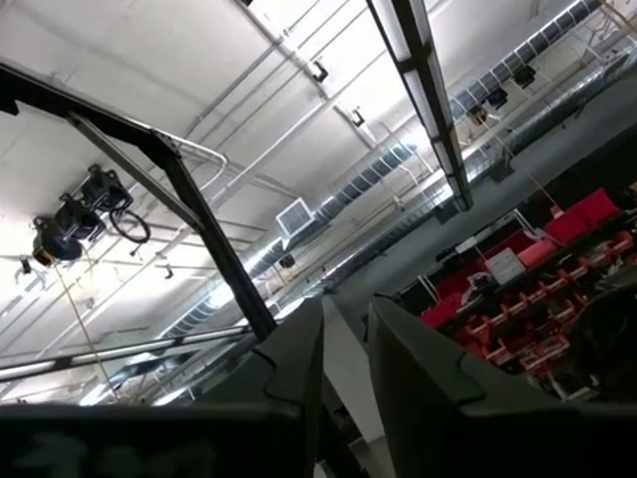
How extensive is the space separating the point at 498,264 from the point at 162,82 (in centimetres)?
197.1

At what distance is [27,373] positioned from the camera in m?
2.429

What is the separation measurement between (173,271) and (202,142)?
144.1 centimetres

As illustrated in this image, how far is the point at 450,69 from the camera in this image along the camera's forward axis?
3.541 m

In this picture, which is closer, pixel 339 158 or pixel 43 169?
pixel 43 169

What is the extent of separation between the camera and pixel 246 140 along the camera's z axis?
9.937ft

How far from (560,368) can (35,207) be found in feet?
9.502

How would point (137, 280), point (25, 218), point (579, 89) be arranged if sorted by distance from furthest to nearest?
point (579, 89) → point (137, 280) → point (25, 218)

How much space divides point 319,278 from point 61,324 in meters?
2.684

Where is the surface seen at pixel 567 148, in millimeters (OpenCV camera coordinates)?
(2541, -930, 4474)

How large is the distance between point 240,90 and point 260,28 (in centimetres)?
41.4

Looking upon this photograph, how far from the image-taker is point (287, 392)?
6.0 cm

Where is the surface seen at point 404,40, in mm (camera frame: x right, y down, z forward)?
(374, -871, 1897)

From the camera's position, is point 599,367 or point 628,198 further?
point 628,198

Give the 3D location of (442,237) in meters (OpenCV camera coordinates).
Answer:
(1.395, -0.022, 4.908)

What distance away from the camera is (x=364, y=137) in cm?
377.9

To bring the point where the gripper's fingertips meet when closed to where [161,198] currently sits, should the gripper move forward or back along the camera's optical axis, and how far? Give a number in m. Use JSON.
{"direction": "forward", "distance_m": 0.658}

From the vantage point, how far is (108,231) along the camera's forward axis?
8.951ft

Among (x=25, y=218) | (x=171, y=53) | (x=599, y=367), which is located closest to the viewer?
(x=599, y=367)

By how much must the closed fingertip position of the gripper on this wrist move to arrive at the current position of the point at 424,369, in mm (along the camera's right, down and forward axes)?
(10, 1, -42)

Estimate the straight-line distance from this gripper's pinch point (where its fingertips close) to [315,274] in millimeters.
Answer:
4961

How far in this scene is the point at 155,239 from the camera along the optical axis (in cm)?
330.4

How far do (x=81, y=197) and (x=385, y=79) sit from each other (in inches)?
90.58

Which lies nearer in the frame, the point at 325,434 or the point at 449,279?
the point at 325,434

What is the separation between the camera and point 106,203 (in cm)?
247.2

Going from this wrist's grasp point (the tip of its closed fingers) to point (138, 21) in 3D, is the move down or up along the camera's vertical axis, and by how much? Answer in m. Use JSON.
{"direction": "up", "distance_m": 1.012}

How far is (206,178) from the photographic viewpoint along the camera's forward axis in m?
3.111
